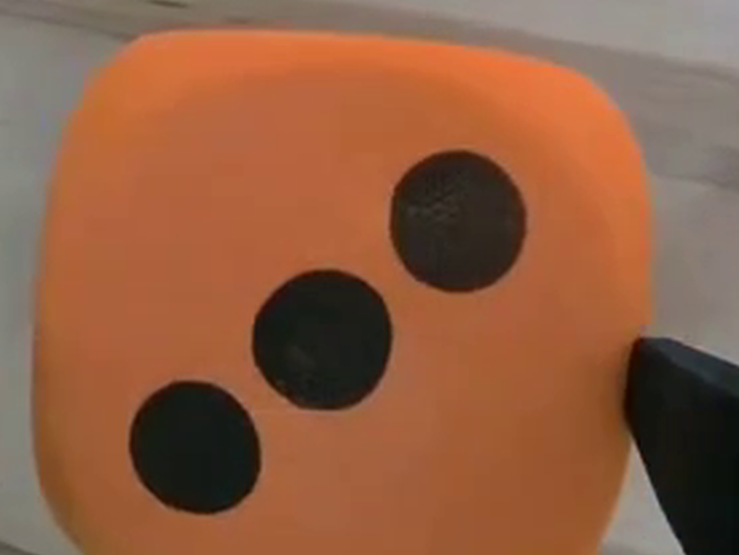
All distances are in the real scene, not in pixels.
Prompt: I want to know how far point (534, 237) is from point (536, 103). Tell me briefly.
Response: The straight-line distance between point (534, 237) and point (536, 103) is 1.7cm.

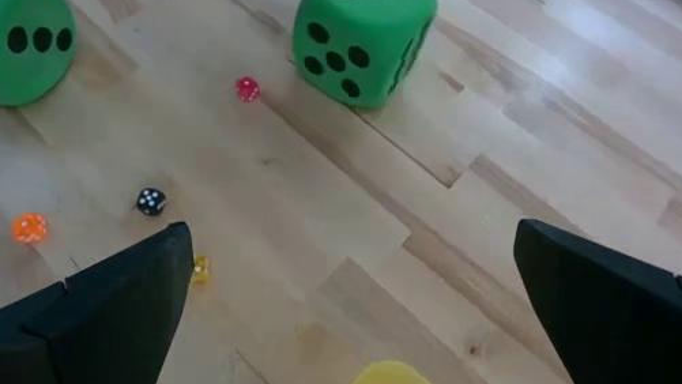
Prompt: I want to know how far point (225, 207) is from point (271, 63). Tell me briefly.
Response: The straight-line distance between point (225, 207) and point (271, 63) is 12.9cm.

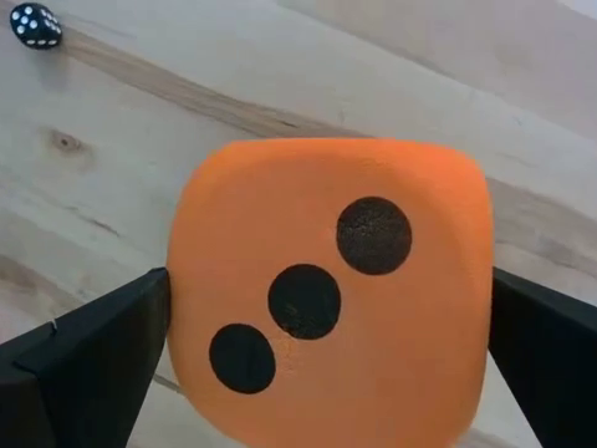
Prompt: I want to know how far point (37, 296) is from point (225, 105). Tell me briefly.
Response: The straight-line distance between point (37, 296) and point (225, 105) is 12.5cm.

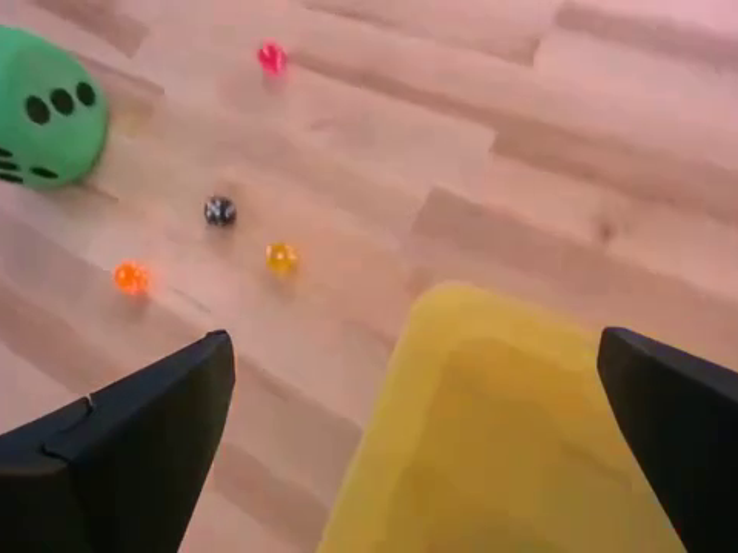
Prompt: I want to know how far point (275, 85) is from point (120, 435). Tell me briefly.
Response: The straight-line distance between point (275, 85) and point (120, 435) is 30.5cm.

